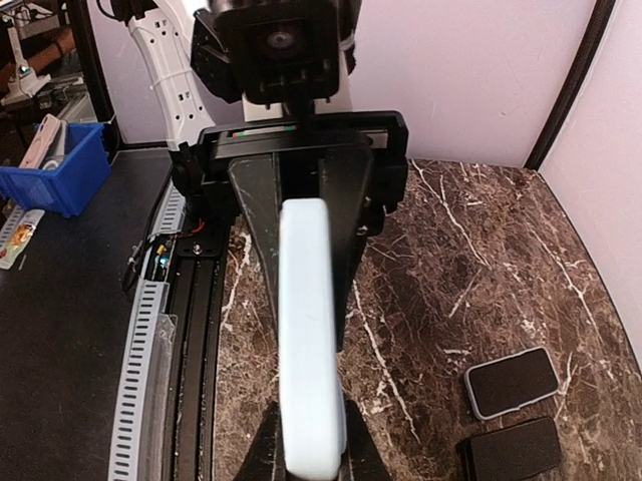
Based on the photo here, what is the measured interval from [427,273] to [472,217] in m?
0.17

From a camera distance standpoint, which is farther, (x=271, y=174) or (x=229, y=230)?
(x=229, y=230)

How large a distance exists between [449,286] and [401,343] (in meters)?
0.13

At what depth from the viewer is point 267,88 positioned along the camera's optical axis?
118 mm

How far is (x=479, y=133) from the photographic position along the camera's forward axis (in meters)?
0.70

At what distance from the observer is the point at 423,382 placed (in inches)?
15.69

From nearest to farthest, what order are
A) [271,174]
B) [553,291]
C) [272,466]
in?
1. [272,466]
2. [271,174]
3. [553,291]

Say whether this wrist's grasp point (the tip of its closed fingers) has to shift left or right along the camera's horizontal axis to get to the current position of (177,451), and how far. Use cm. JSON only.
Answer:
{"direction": "left", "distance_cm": 15.6}

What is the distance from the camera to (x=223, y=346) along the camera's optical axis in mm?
414

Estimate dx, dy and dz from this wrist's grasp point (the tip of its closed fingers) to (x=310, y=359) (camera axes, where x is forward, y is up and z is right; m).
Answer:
(-0.025, 0.028, -0.001)

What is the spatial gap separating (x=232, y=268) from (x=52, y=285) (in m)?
0.30

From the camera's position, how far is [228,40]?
91mm

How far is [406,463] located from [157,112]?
735mm

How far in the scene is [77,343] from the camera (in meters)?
0.39

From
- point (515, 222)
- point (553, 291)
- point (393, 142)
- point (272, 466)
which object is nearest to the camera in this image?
point (272, 466)

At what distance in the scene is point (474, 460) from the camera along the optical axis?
0.32 m

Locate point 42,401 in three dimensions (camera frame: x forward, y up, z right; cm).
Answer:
(32.6, -21.3, -35.9)

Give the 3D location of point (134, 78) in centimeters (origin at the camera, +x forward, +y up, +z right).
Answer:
(55.9, 31.8, -34.5)

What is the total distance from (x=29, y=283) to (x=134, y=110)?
0.40 m

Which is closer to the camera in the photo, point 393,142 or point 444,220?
point 393,142

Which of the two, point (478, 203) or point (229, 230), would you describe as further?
point (478, 203)

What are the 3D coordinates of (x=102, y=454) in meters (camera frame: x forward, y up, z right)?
(0.303, -0.254, -0.249)

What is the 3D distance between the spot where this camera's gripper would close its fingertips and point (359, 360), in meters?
0.34

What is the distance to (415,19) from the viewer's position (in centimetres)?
50.9

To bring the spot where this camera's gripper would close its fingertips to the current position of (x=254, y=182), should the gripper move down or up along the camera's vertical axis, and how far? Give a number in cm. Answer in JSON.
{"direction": "up", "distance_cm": 7.5}

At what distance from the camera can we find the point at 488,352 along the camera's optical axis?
0.42 m

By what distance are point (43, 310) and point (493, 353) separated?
670mm
